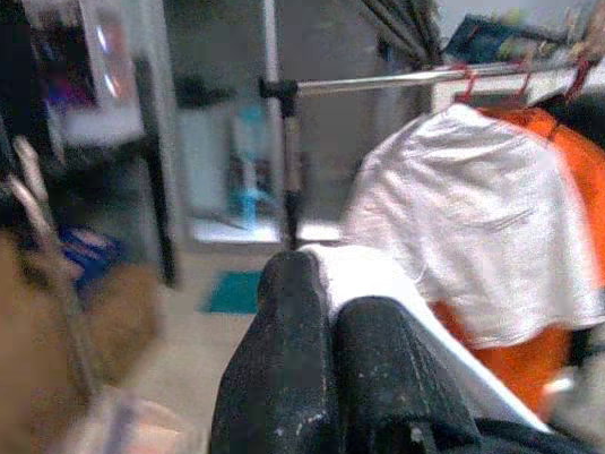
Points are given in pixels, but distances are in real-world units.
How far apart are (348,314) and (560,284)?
852 millimetres

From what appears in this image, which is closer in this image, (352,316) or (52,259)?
(352,316)

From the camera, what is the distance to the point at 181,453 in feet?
3.699

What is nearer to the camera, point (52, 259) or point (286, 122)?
point (286, 122)

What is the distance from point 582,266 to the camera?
30.82 inches

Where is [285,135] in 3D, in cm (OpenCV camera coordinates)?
(-2.6, -14.2, 70.8)

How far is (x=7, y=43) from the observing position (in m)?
0.980

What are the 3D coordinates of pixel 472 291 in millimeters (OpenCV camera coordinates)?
(316, 120, 859)

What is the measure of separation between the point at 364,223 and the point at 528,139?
1.065 feet

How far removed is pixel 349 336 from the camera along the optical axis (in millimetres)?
73

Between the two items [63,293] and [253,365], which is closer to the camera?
[253,365]

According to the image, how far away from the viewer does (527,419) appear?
120 millimetres

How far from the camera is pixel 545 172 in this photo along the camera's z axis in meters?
0.787

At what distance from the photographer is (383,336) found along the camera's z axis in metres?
0.070

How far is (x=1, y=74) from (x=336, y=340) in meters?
1.162

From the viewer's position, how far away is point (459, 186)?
2.771 ft

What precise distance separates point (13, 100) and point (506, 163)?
103.6 centimetres

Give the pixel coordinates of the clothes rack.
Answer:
[374,83]
